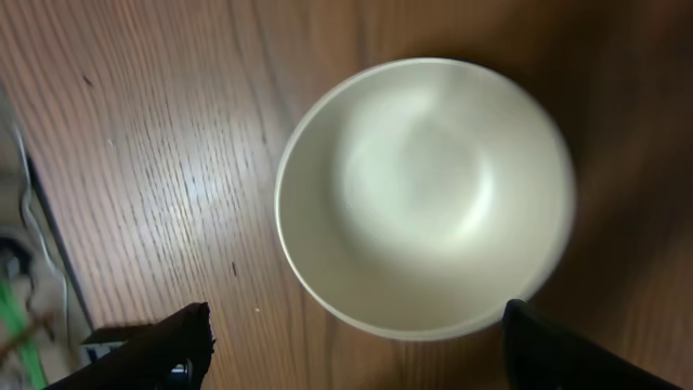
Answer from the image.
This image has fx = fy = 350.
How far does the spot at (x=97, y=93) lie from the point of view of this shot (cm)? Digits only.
24.9
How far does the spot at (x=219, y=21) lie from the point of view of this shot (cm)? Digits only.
23.4
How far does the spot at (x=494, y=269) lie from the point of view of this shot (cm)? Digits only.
24.2
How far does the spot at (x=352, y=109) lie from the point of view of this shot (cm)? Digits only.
24.4
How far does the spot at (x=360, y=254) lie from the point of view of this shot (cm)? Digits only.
26.9
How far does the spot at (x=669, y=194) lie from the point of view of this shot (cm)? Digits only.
26.2
